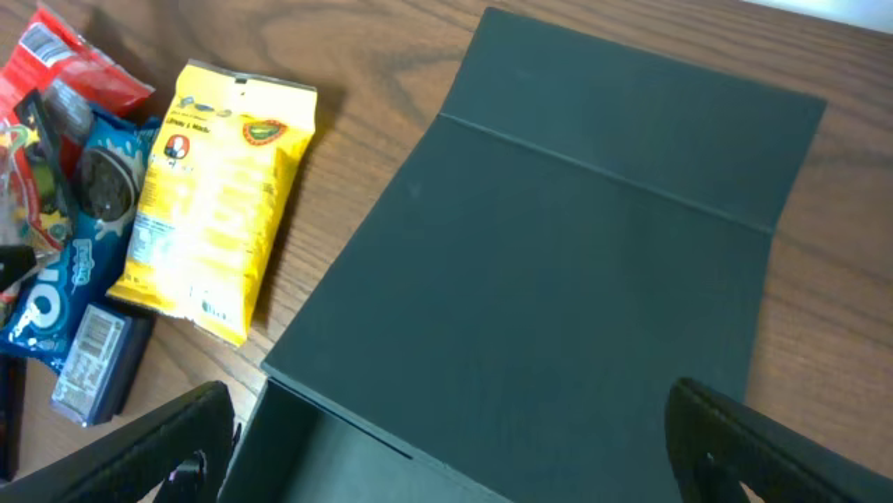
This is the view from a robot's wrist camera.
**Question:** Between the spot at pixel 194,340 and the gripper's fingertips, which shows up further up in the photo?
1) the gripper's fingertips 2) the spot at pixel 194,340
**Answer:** 2

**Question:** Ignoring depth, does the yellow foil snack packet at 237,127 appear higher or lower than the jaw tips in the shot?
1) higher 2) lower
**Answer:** 1

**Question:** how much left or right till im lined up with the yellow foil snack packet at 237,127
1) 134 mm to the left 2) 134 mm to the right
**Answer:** 1

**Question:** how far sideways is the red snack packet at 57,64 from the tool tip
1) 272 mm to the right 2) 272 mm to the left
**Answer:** 2

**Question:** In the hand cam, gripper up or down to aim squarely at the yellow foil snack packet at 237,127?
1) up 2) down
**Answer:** 1

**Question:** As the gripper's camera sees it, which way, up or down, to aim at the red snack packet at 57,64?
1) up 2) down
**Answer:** 1

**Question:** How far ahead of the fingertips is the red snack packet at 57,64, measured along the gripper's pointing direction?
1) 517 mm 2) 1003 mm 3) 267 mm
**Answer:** 3

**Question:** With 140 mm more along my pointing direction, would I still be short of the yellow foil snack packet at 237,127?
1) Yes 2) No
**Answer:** 1

